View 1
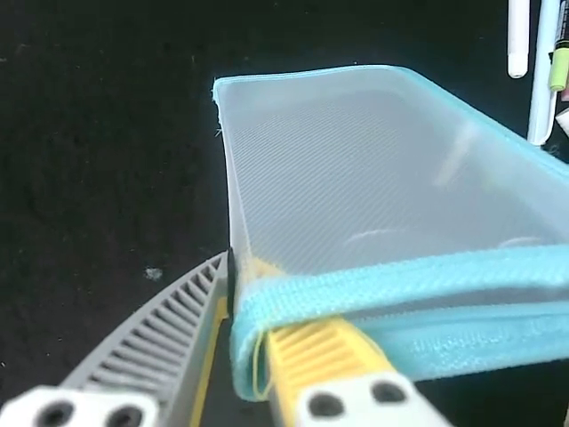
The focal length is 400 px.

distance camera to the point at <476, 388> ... 263 millimeters.
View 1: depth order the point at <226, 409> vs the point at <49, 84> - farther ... The point at <49, 84>.
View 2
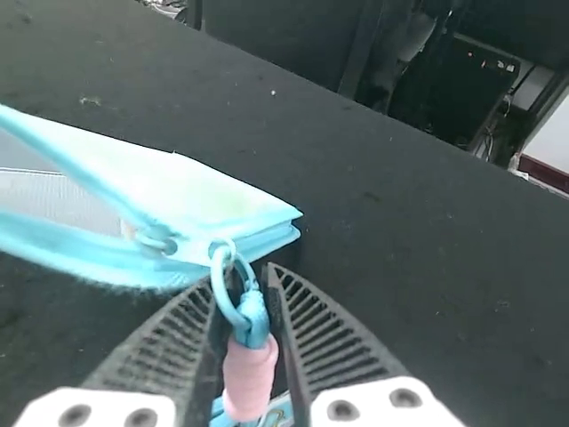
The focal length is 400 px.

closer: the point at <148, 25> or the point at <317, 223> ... The point at <317, 223>.
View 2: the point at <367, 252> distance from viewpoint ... 303 millimeters.
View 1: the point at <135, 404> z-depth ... 73 millimeters.
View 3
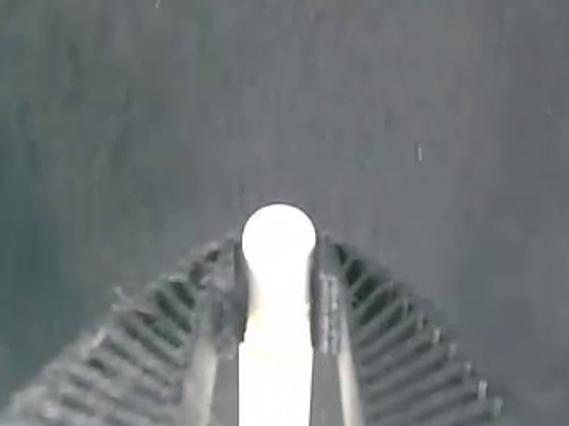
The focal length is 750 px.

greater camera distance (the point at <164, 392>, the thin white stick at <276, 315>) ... The thin white stick at <276, 315>.
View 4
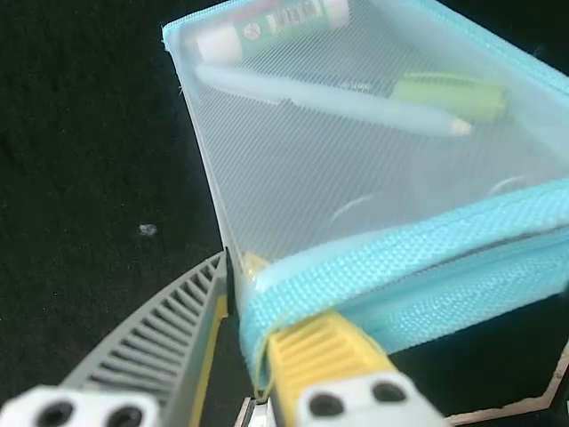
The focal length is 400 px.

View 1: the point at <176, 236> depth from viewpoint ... 320 millimeters.
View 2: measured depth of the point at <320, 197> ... 331 millimeters.
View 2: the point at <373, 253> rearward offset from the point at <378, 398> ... 225 millimeters.
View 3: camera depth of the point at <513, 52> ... 214 millimeters.
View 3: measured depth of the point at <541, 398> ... 248 millimeters.
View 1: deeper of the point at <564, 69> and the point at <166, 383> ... The point at <564, 69>.
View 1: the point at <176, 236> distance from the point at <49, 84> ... 198 millimeters.
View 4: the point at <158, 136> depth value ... 298 millimeters.
